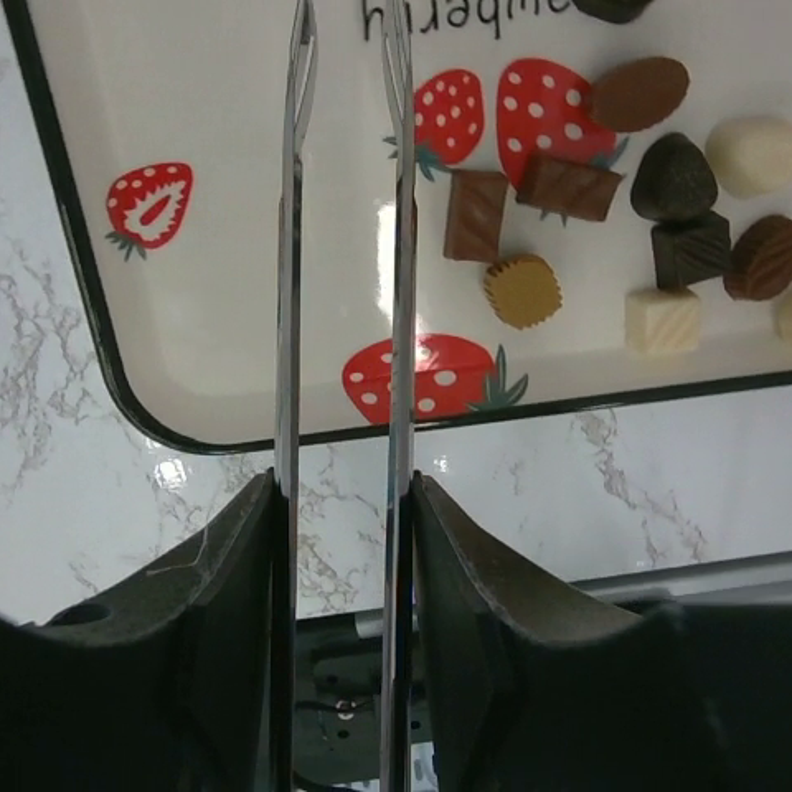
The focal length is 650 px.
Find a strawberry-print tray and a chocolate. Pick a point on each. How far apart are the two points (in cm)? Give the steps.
Strawberry-print tray: at (157, 94), depth ≈ 24.6 cm
Chocolate: at (476, 193), depth ≈ 25.1 cm
Gap across the image ≈ 12.8 cm
Depth gap = 25.1 - 24.6 = 0.5 cm
Total distance = √(gap across the image² + depth gap²) = √(12.8² + 0.5²) = 12.8 cm
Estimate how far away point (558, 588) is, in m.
0.083
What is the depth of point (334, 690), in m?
0.352
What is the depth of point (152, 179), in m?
0.257
